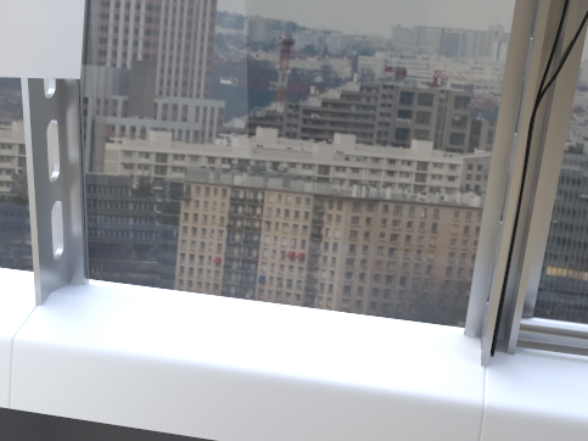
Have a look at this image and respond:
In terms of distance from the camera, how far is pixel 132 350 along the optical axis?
3.49m

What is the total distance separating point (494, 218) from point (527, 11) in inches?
26.5

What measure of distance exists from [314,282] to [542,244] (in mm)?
787

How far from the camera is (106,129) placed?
3.75 metres

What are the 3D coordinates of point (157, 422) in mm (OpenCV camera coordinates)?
(-446, 659, 3476)

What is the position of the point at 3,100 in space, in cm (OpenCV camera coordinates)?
(-102, -42, 377)

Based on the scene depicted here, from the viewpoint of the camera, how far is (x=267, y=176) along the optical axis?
3.72 meters

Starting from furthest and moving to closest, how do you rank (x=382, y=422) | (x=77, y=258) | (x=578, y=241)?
(x=77, y=258), (x=578, y=241), (x=382, y=422)

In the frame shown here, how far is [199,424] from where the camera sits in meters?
3.46

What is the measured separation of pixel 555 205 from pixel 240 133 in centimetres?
106

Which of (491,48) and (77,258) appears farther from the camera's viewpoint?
(77,258)

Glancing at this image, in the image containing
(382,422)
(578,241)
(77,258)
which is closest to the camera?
(382,422)

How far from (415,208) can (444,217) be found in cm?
10

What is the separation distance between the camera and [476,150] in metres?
3.56

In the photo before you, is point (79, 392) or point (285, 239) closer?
point (79, 392)

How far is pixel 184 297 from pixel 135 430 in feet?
6.12

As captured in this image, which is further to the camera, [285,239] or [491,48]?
[285,239]

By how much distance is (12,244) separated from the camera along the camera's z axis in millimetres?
3992

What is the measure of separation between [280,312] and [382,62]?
37.6 inches

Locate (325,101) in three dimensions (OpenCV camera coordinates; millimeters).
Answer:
(101, -384, 3582)

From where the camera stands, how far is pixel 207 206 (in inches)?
150

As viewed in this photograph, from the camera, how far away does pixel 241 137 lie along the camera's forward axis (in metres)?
3.68

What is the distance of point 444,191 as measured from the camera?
11.9 feet
